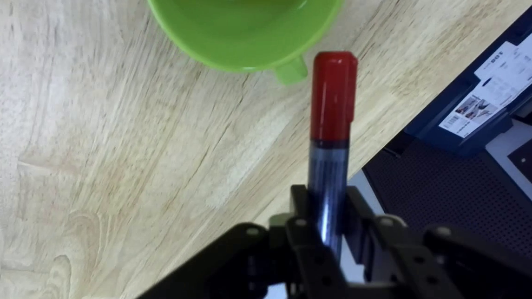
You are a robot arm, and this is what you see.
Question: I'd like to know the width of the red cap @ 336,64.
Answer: 1.8 cm.

